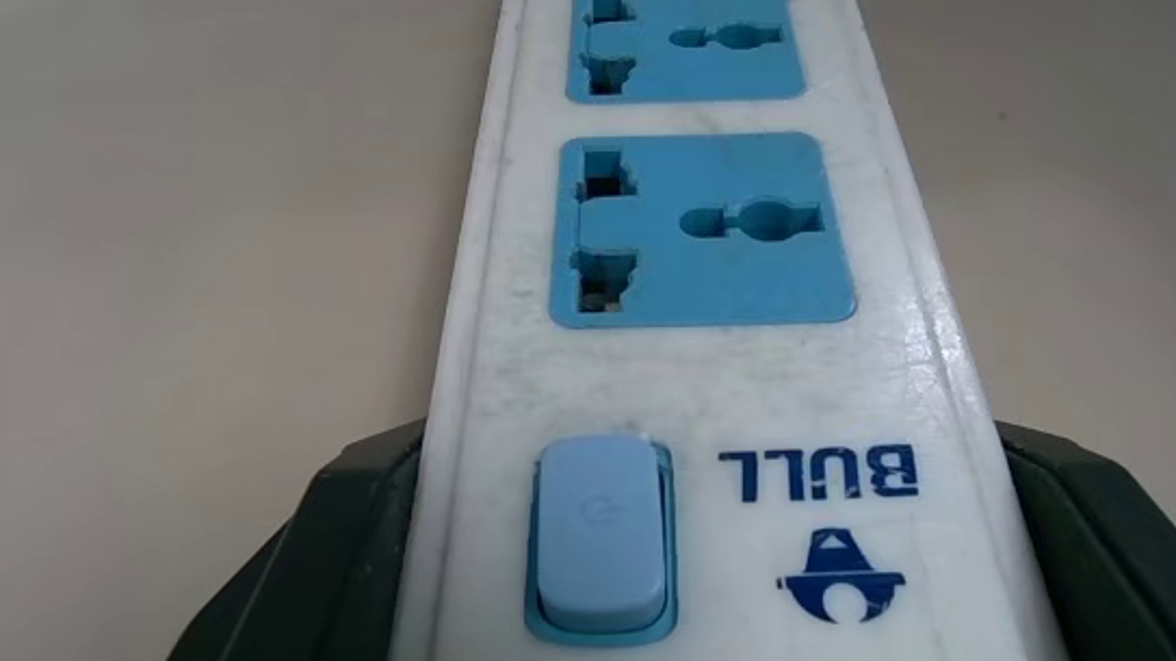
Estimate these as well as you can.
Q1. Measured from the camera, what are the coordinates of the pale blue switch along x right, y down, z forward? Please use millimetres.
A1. [-1, 12, 71]

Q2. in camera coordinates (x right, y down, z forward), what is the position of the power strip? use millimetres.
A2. [9, 17, 71]

